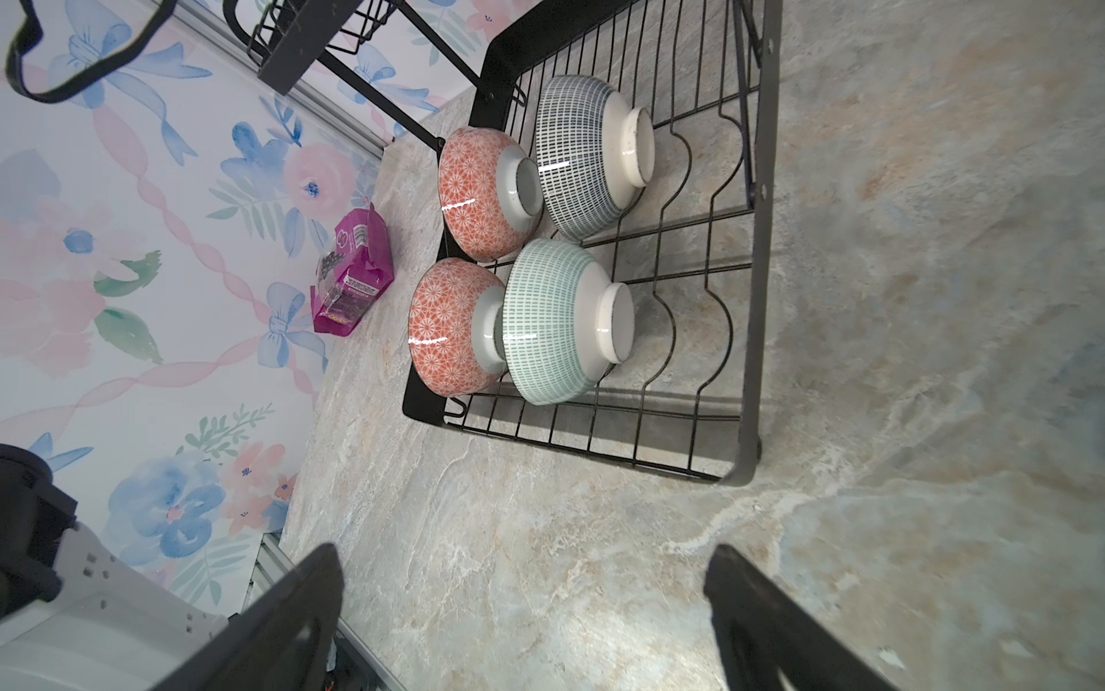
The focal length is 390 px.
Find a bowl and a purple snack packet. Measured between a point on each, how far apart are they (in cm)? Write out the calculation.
Bowl: at (489, 181), depth: about 33.5 cm
Purple snack packet: at (354, 274), depth: about 57.4 cm
Gap across the image: about 22.6 cm
Depth gap = 57.4 - 33.5 = 23.9 cm
Straight-line distance = sqrt(gap across the image^2 + depth gap^2) = sqrt(22.6^2 + 23.9^2) = 32.9 cm
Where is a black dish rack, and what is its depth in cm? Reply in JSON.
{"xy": [646, 425], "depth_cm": 28.3}
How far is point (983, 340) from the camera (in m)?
0.191
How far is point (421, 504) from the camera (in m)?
0.428
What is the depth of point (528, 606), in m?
0.311
